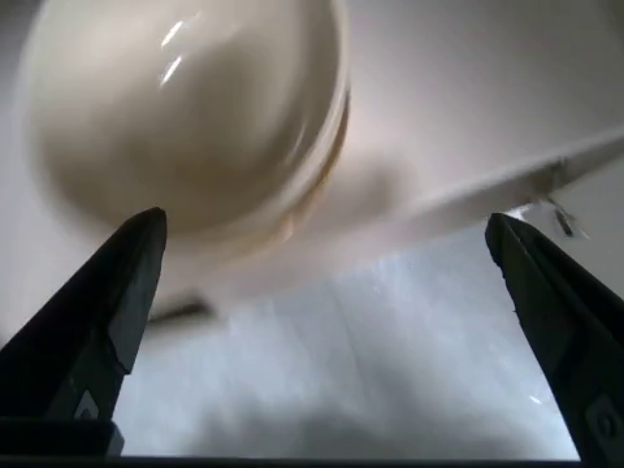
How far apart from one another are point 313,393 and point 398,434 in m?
0.14

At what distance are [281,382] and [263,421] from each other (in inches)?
2.83

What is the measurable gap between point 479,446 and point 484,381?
89 mm

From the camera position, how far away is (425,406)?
24.13 inches

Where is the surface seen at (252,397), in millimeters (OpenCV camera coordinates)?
(-96, 265, 686)

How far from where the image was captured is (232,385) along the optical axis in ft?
2.29

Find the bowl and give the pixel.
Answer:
[183, 117]

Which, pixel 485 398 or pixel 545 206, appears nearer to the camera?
pixel 545 206

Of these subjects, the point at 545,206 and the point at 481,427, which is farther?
the point at 481,427

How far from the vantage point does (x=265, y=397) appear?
2.231ft

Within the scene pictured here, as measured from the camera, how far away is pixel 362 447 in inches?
24.89

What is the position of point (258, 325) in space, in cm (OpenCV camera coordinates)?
(-8.7, 14.9, 68.7)

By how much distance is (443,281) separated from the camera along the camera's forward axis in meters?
0.62

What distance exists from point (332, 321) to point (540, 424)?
1.015 feet

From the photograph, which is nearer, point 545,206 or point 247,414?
point 545,206

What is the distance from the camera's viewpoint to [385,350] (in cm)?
63.4

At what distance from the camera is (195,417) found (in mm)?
721

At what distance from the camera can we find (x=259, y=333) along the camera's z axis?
2.251 feet
